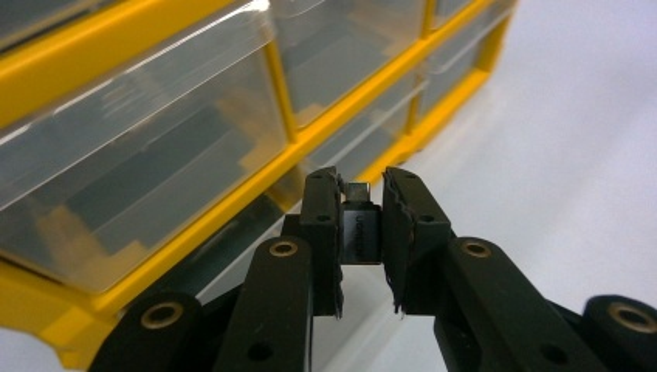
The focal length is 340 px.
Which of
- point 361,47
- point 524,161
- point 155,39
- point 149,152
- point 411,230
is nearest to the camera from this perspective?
point 411,230

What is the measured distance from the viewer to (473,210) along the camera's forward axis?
28.6cm

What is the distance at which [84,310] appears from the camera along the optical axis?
135 millimetres

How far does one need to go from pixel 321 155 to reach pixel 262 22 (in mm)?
97

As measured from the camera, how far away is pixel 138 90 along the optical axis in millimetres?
95

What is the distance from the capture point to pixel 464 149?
0.322 meters

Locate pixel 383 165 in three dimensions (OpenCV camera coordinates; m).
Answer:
(0.047, -0.018, 0.290)

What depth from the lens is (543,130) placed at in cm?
32.8

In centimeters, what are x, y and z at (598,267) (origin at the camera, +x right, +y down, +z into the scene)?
(20.4, 6.1, 25.2)

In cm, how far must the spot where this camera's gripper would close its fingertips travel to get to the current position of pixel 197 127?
7.2

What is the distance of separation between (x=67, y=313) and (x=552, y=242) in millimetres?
311

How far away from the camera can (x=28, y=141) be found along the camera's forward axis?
8.4cm

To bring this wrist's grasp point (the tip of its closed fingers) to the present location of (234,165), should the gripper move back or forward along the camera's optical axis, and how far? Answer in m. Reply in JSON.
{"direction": "forward", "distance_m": 0.047}

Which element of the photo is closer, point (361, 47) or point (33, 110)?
point (33, 110)

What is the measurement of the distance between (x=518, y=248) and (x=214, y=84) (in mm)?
253

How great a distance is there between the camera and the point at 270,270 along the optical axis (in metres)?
0.066

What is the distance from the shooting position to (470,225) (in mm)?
278

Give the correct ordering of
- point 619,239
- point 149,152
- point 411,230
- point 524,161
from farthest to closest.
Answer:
1. point 524,161
2. point 619,239
3. point 149,152
4. point 411,230

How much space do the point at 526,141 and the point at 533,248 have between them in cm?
11.2

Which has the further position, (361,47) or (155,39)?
(361,47)

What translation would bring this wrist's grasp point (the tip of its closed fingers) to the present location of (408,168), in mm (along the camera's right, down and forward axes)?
(65, -24, 202)

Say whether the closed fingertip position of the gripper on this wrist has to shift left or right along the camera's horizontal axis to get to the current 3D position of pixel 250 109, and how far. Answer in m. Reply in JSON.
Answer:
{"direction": "left", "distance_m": 0.044}

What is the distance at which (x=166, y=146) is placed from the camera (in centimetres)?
12.8

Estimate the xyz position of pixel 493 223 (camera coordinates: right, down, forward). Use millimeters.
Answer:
(137, 31, 278)

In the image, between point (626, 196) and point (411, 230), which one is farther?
point (626, 196)

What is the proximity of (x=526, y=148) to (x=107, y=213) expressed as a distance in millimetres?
335

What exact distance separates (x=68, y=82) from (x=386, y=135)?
8.72 inches
